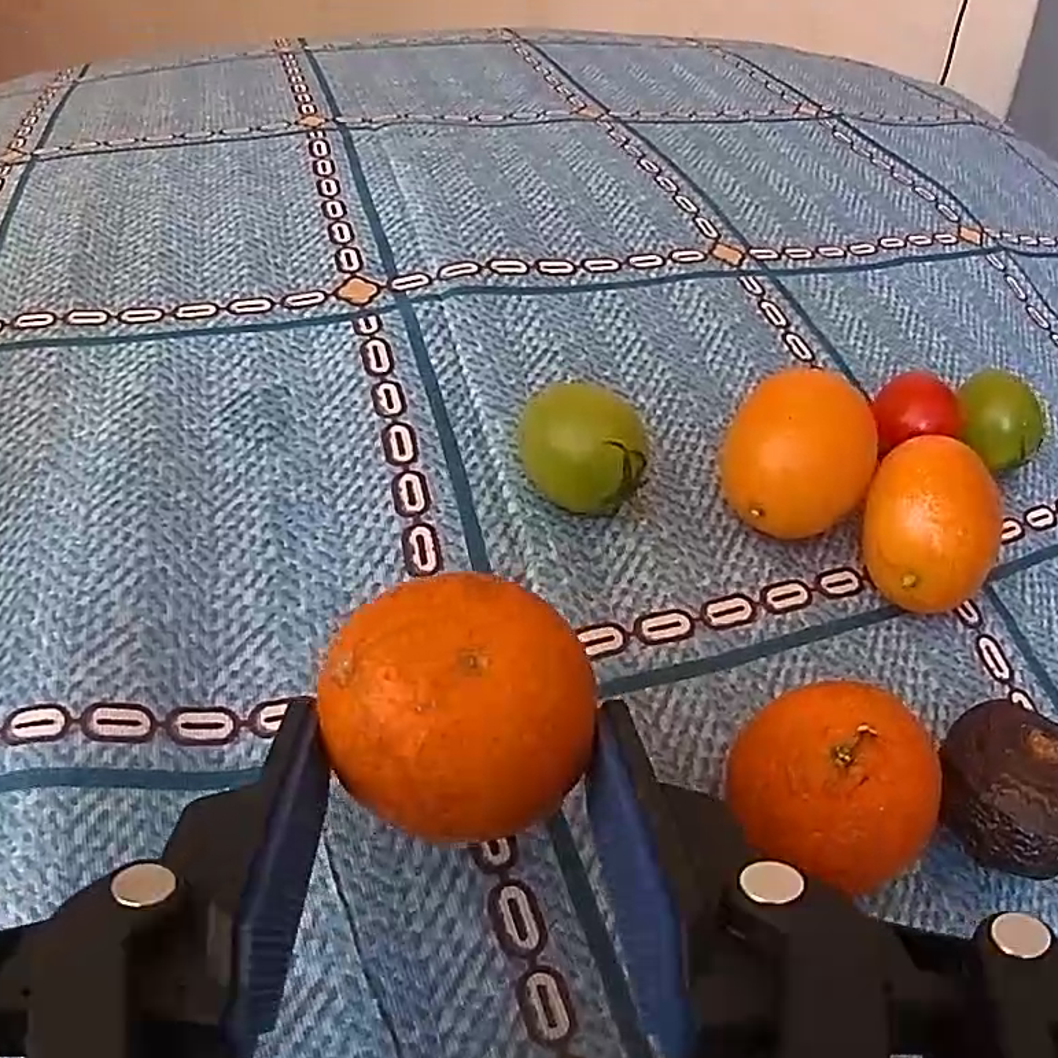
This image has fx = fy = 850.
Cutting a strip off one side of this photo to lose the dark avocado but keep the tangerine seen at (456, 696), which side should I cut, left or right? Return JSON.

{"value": "right"}

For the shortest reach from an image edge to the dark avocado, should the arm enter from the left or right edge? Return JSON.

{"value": "right"}

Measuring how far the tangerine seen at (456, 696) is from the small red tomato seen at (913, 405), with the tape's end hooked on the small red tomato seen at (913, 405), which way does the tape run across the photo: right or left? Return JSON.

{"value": "left"}

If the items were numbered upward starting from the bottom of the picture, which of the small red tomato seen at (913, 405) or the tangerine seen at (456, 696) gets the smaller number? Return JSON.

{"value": "the tangerine"}

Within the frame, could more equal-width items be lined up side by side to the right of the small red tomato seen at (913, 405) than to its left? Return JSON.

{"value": "no"}

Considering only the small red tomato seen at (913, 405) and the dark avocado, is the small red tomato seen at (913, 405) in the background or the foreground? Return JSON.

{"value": "the background"}

